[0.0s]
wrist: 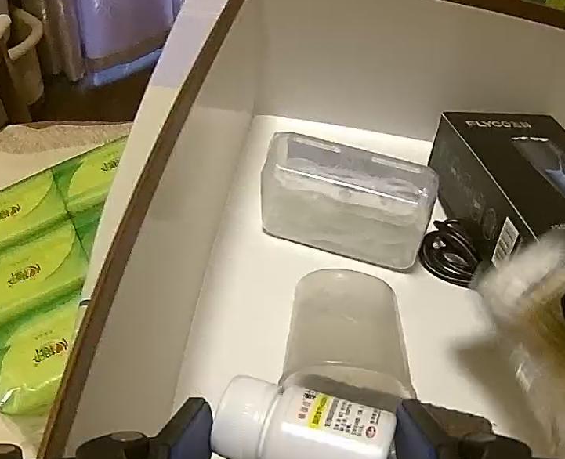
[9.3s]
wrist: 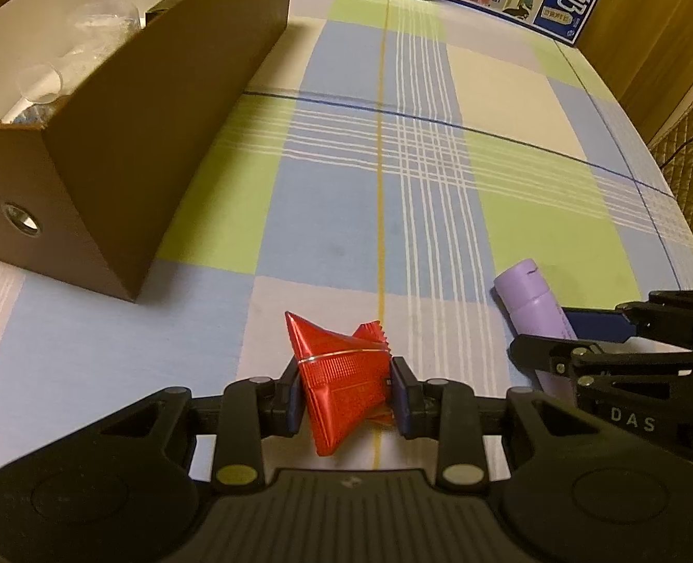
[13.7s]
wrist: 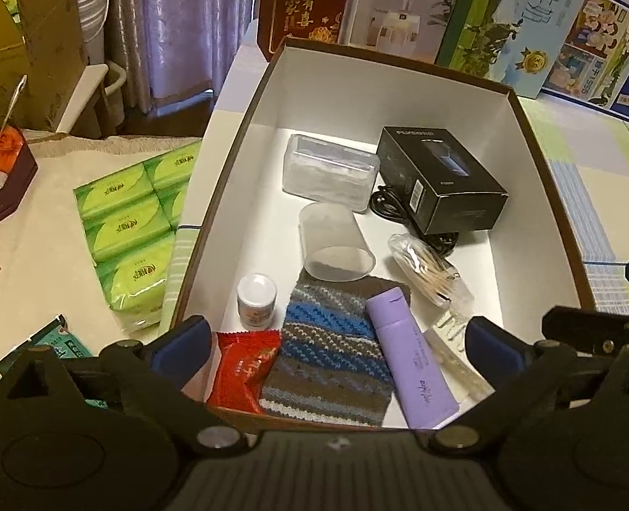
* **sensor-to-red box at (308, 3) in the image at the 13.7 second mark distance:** 460 millimeters
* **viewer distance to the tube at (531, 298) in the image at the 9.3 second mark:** 194 millimeters
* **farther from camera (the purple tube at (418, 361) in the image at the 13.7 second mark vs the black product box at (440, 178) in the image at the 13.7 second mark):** The black product box
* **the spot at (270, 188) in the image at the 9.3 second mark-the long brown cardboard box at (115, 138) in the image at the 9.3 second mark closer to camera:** The long brown cardboard box at (115, 138) in the image at the 9.3 second mark
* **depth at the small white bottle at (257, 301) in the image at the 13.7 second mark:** 267 millimeters
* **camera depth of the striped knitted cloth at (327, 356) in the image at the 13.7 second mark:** 279 millimeters
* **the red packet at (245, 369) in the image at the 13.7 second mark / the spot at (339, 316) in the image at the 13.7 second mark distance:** 81 millimeters
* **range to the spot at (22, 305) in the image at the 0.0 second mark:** 483 millimeters
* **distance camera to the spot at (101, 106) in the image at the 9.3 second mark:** 110 millimeters
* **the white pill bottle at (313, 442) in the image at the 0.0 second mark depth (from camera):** 136 millimeters
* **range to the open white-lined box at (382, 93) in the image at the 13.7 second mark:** 389 millimeters
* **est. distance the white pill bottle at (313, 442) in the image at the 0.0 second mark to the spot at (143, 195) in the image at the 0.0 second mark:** 98 millimeters
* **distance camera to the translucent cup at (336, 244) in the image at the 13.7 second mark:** 329 millimeters
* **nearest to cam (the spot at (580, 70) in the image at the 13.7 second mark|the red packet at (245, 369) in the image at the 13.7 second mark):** The red packet at (245, 369) in the image at the 13.7 second mark
